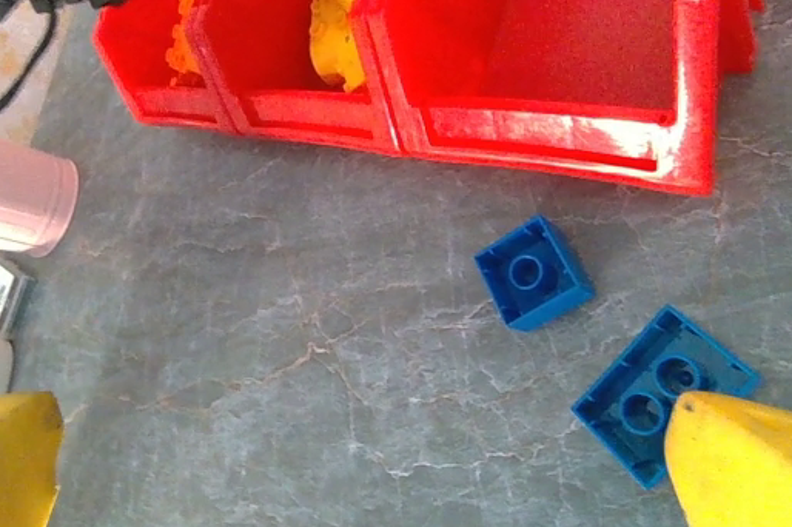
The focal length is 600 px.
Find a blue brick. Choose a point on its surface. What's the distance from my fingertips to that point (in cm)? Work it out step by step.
Where the fingertips would meet: at (366, 421), depth ~ 9.3 cm
Blue brick: at (674, 358), depth ~ 18.9 cm
Forward = object depth - fingertip depth = 18.9 - 9.3 = 9.6 cm
Right of the fingertips ~ 9.8 cm
Down from the fingertips ~ 1.6 cm
Straight-line distance = sqrt(forward**2 + right**2 + down**2) = sqrt(9.6**2 + 9.8**2 + 1.6**2) = 13.8 cm
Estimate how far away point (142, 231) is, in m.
0.435
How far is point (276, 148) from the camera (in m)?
0.368
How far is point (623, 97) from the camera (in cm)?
24.1
